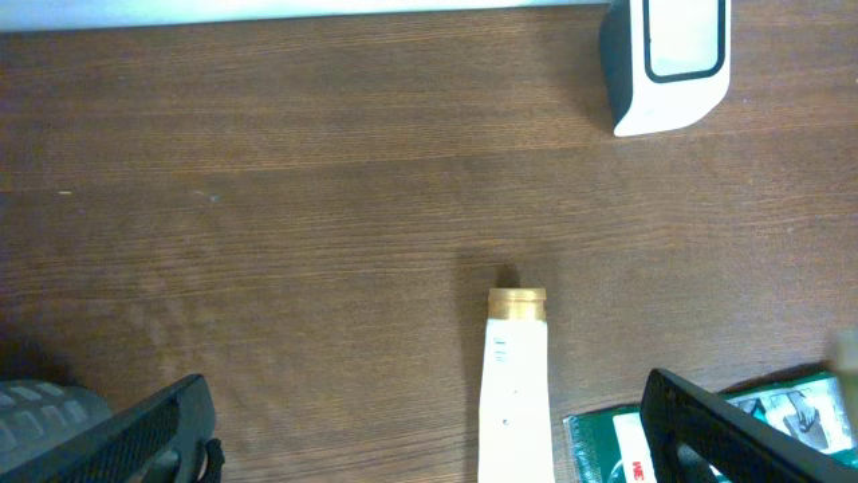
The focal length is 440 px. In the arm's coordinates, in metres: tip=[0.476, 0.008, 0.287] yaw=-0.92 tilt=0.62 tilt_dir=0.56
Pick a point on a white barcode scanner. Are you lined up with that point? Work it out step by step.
White barcode scanner: pixel (662, 35)
Going straight down, the gripper lands at: (406, 332)
Offset right in the image ≈ 0.205 m
Offset up in the image ≈ 0.246 m
Image right, in the arm's axes = (cos(yaw), sin(yaw)) = (cos(-0.92), sin(-0.92)) = (0.606, -0.796)
Image up, in the arm's axes = (-sin(yaw), cos(yaw)) = (0.796, 0.606)
Move = offset right * image right + offset up * image up = 0.205 * (0.606, -0.796) + 0.246 * (0.796, 0.606) = (0.320, -0.014) m
Target = tip + move = (0.476, 0.008) + (0.320, -0.014) = (0.796, -0.006) m
Length of the move = sqrt(0.320^2 + (-0.014)^2) = 0.320 m
Lined up (within 0.02 m)? 0.320 >= 0.02, so no
